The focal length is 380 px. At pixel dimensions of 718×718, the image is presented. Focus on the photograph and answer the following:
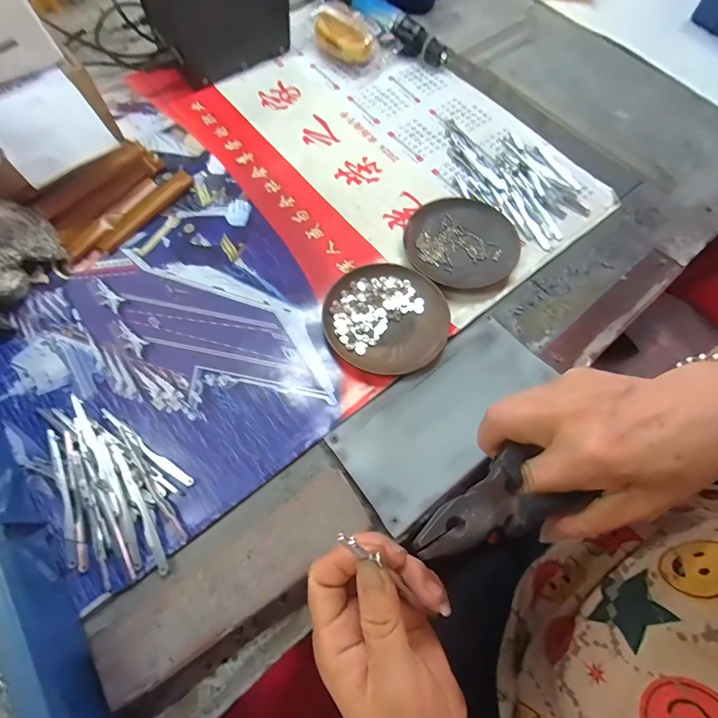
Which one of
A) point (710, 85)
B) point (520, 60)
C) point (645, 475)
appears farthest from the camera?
point (710, 85)

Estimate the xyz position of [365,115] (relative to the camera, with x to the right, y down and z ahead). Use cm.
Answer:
(0.9, -31.4, 48.8)

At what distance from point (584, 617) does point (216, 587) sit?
272mm

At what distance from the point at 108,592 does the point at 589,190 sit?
1.984 feet

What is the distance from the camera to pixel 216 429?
319 mm

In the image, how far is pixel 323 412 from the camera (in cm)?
32.6

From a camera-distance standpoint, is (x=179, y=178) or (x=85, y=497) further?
(x=179, y=178)

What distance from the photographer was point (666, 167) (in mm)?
464

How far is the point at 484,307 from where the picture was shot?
372mm

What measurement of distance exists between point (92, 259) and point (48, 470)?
211 mm

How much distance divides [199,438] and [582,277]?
1.328 feet

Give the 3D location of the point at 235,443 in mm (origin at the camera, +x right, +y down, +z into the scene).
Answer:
(-103, 71, 315)

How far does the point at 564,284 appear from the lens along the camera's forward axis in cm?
39.0

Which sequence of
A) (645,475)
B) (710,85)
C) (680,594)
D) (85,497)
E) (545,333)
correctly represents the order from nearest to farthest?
1. (645,475)
2. (680,594)
3. (85,497)
4. (545,333)
5. (710,85)

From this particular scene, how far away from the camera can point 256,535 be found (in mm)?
261

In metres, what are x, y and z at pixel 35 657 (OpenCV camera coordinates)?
(-0.170, 0.156, 0.198)

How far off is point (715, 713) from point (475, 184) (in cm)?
46.2

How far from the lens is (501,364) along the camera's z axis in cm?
33.8

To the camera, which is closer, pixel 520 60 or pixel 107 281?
pixel 107 281

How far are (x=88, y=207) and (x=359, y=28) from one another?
40.5 centimetres

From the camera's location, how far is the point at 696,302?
1001 mm

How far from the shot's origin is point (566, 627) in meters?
0.308

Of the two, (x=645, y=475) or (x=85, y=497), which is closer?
(x=645, y=475)
